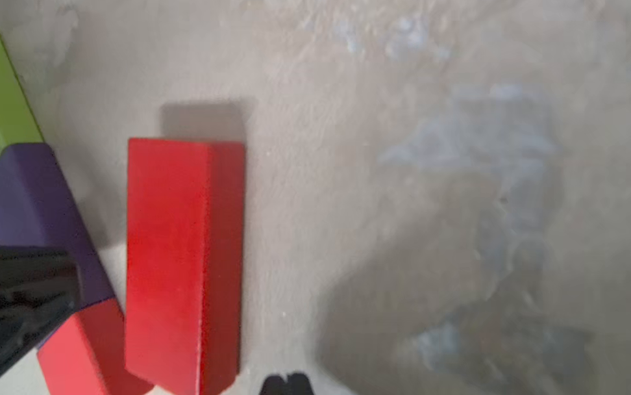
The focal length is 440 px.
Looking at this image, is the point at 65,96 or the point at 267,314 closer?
the point at 267,314

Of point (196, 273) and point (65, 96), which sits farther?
point (65, 96)

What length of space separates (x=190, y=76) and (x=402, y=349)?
85 mm

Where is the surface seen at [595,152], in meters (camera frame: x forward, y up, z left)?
(0.078, 0.007, -0.048)

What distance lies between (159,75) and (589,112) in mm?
107

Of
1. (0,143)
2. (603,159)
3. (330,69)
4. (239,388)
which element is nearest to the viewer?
(603,159)

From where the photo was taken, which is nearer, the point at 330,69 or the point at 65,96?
the point at 330,69

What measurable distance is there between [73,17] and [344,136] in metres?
0.111

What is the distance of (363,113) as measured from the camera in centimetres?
9.7

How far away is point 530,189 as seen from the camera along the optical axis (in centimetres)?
8.3

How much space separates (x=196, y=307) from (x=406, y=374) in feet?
0.165

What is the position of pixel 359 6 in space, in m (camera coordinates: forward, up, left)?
(0.095, 0.040, -0.010)

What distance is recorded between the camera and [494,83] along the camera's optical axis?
8.4 centimetres

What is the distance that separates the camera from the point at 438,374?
0.096 m

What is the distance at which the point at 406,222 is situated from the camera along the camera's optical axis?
95mm

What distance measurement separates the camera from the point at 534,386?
87 mm

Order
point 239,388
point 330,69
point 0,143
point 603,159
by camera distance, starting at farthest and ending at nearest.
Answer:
point 0,143 > point 239,388 > point 330,69 > point 603,159

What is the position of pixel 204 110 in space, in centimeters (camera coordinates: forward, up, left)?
(11.9, 2.3, 3.1)

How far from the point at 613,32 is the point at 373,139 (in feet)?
0.148

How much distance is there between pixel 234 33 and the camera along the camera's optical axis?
111 mm

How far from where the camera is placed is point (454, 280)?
0.092m

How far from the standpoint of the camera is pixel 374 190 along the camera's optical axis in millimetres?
98
